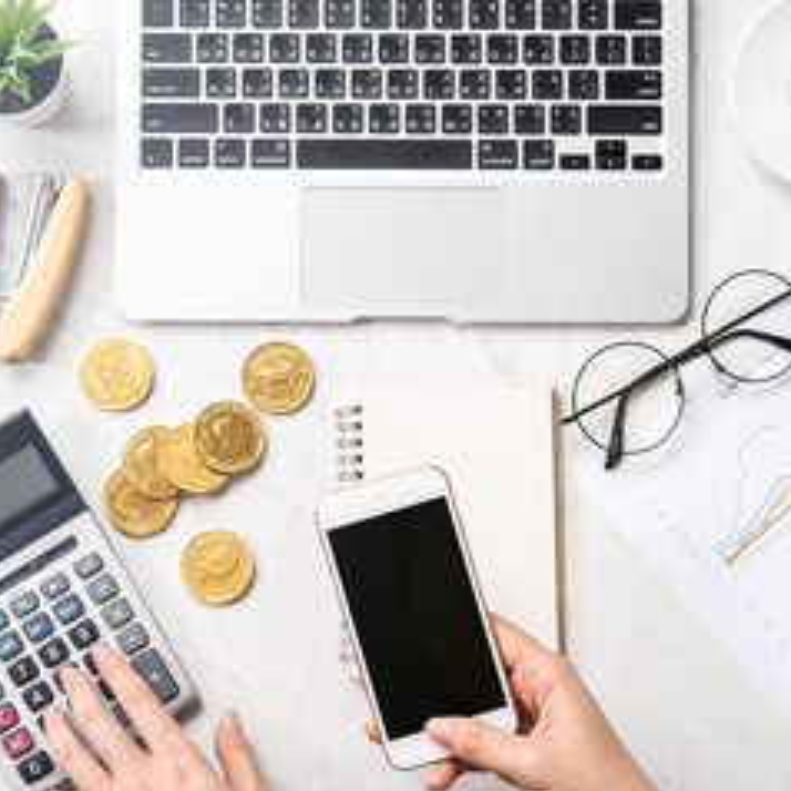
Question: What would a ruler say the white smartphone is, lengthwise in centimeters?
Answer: 13.9 cm

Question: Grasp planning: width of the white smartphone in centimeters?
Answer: 6.6 cm

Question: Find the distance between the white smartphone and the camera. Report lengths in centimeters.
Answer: 101.2 cm

